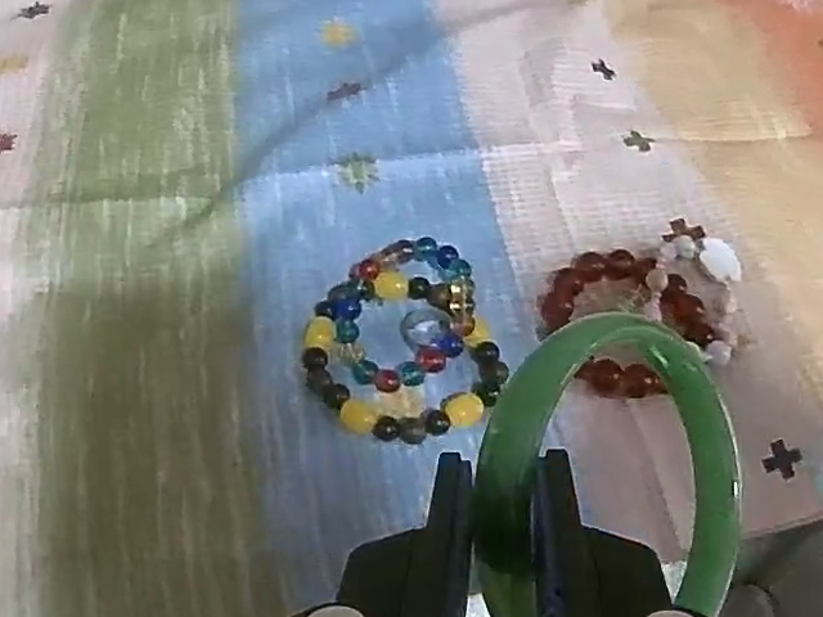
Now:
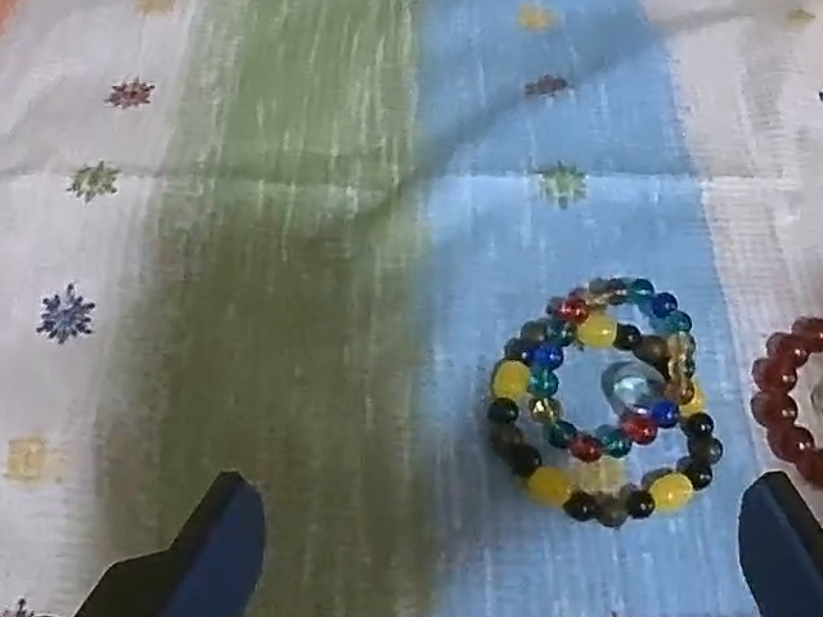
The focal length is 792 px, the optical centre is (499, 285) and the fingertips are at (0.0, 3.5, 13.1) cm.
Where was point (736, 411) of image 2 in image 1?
[522, 340]
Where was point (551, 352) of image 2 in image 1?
[349, 304]
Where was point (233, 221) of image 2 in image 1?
[84, 237]
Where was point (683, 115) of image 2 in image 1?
[466, 99]
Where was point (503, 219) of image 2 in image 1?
[309, 207]
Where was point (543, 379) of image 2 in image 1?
[345, 329]
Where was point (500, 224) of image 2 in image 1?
[307, 211]
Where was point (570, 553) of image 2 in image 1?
[380, 469]
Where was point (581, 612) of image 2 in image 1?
[394, 517]
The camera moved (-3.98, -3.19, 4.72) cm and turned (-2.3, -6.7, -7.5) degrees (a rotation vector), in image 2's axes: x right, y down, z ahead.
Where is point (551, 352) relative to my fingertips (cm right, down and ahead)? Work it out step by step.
Match in image 1: (349, 304)
Lens distortion: small
Corrected for the turn = (349, 304) rotated by (2.3, 6.7, 7.5) degrees = (444, 259)
Parallax in x = 444 - 551 = -107 px
Pixels from centre = 444 - 499 = -55 px
Depth = (focal length * move right - pixels from centre * move ahead) / parallax = (792 * (-3.98) - (-55) * 4.72) / (-107) = (-3152.16 - (-259.6)) / (-107) = -2892.56 / (-107) = 27.0 cm
Right of the camera = (x - centre x) * depth / focal length = (551 - 499) * 27.0 / 792 = 1.8 cm
Down from the camera = (y - centre y) * depth / focal length = (352 - 285) * 27.0 / 792 = 2.3 cm
From the fingertips = (right, down, depth) - fingertips = (1.8, 2.3, 27.0) - (0.0, 3.5, 13.1) = (1.8, -1.2, 13.9) cm
Would closing now pinch that exact spot? no
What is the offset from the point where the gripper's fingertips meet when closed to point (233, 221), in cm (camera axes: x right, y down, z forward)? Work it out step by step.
Match in image 1: (84, 237)
Lens distortion: too large to triangulate
Depth ≈ 28.7 cm
Right of the camera ≈ -10.1 cm
Down from the camera ≈ -2.4 cm
From the fingertips = (right, down, depth) - fingertips = (-10.1, -2.4, 28.7) - (0.0, 3.5, 13.1) = (-10.1, -5.9, 15.6) cm
Would closing now pinch that exact spot? no
